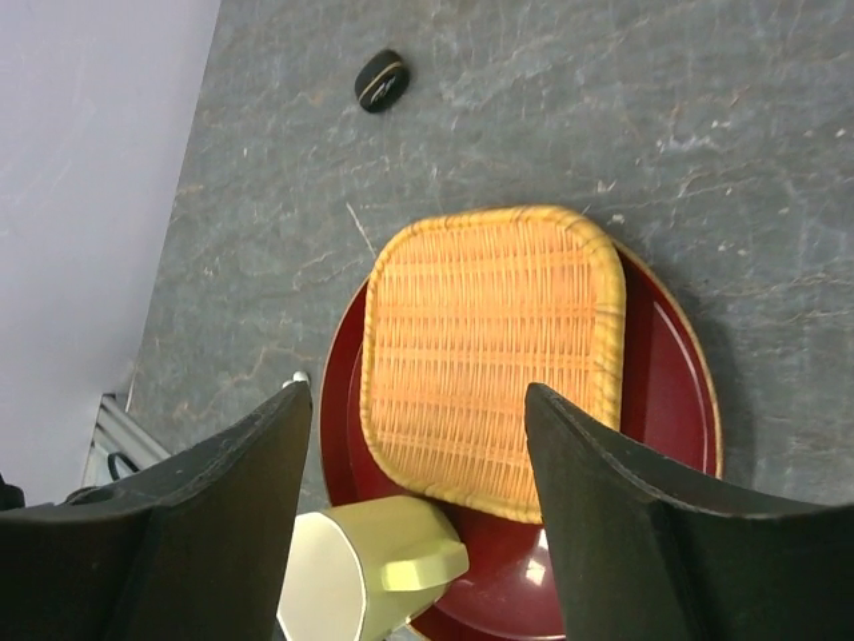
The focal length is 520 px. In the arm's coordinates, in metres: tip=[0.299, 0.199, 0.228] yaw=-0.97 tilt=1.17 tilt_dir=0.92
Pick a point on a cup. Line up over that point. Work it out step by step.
Cup: pixel (371, 564)
Spot straight below the gripper: (619, 407)
Gap right in the picture ≈ -0.113 m
Gap up in the picture ≈ -0.082 m
Picture right, in the arm's axes = (cos(yaw), sin(yaw)) = (cos(-0.97), sin(-0.97)) = (0.565, -0.825)
Picture up, in the arm's axes = (-sin(yaw), cos(yaw)) = (0.825, 0.565)
Move = gap right × picture right + gap up × picture up = -0.113 × (0.565, -0.825) + (-0.082) × (0.825, 0.565) = (-0.131, 0.047) m
New position = tip + move = (0.299, 0.199) + (-0.131, 0.047) = (0.168, 0.246) m
Distance to move = √((-0.131)² + 0.047²) = 0.139 m
Lined up already (within 0.02 m)? 0.139 ≥ 0.02, so no
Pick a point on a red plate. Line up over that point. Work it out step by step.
Red plate: pixel (505, 597)
Spot straight below the gripper: (619, 407)
Gap right in the picture ≈ -0.094 m
Gap up in the picture ≈ -0.123 m
Picture right, in the arm's axes = (cos(yaw), sin(yaw)) = (cos(-0.97), sin(-0.97)) = (0.565, -0.825)
Picture up, in the arm's axes = (-sin(yaw), cos(yaw)) = (0.825, 0.565)
Move = gap right × picture right + gap up × picture up = -0.094 × (0.565, -0.825) + (-0.123) × (0.825, 0.565) = (-0.155, 0.008) m
New position = tip + move = (0.299, 0.199) + (-0.155, 0.008) = (0.144, 0.207) m
Distance to move = √((-0.155)² + 0.008²) = 0.155 m
Lined up already (within 0.02 m)? 0.155 ≥ 0.02, so no
